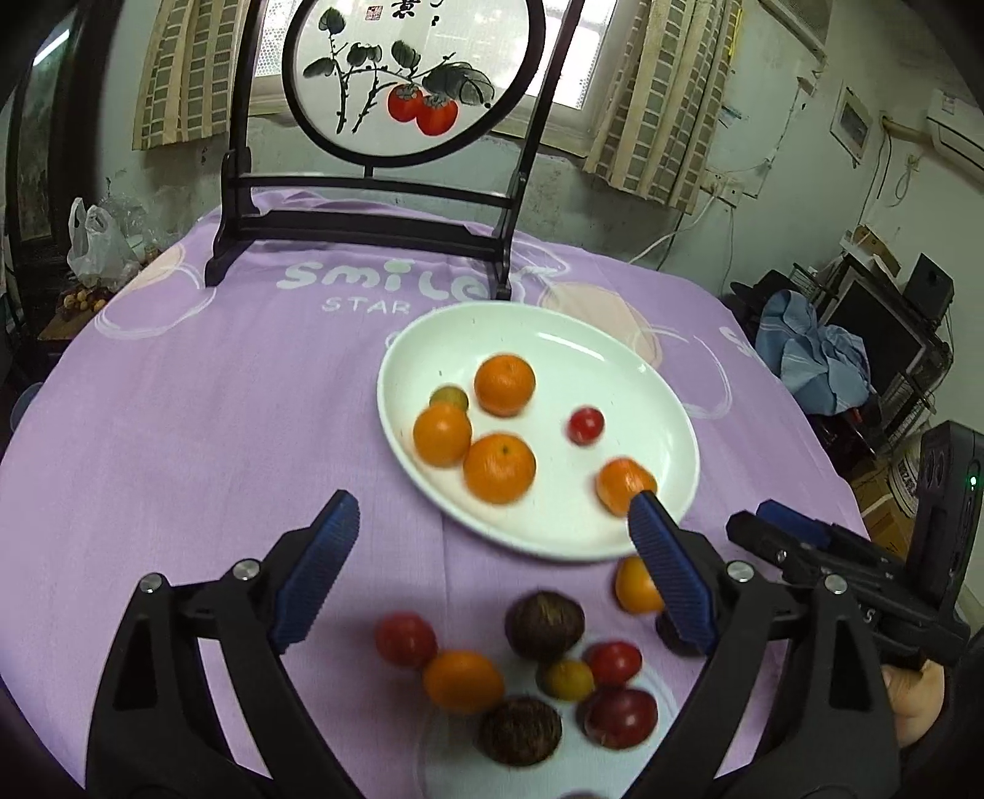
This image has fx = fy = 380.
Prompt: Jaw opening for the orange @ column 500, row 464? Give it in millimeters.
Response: I'd say 42 mm.

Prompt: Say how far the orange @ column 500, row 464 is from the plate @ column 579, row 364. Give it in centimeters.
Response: About 18 cm, straight-line.

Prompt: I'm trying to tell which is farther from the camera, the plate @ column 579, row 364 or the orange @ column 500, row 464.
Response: The plate, it's more distant.

